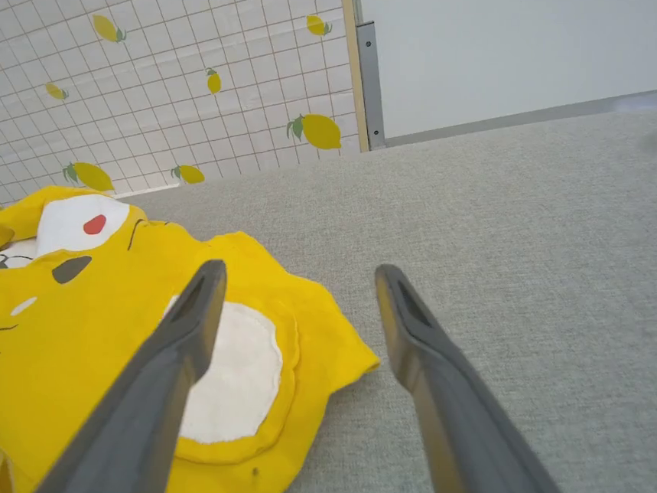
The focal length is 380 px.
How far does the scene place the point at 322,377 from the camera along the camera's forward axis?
0.493ft

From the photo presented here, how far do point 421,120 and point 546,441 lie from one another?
3.191ft

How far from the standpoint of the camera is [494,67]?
0.94 meters

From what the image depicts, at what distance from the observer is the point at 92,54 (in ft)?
2.35

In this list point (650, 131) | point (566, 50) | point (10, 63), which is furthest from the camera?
point (566, 50)

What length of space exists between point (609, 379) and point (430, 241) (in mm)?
105

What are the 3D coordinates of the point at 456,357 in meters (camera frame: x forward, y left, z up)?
(0.077, -0.025, -0.022)

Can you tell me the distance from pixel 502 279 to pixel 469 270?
0.02 m

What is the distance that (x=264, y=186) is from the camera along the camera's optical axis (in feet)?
1.10

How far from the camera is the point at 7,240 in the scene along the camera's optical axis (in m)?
0.30

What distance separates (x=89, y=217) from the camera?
289 mm

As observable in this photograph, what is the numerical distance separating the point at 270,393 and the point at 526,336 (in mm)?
113

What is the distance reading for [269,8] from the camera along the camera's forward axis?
27.08 inches

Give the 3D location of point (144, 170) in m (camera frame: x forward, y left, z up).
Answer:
(0.885, 0.452, 0.187)

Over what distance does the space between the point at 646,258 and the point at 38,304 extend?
332 millimetres

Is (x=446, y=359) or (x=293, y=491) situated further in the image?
(x=293, y=491)

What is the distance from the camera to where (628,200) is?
0.24 m

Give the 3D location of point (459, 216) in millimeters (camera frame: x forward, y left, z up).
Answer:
(250, -83, 19)

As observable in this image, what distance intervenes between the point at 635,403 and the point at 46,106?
104.8cm

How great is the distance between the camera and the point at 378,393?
16.1 cm

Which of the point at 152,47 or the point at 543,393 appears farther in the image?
the point at 152,47

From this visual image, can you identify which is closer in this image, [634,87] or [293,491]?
[293,491]

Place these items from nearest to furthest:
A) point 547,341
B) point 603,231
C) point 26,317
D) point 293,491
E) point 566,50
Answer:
point 293,491
point 547,341
point 26,317
point 603,231
point 566,50
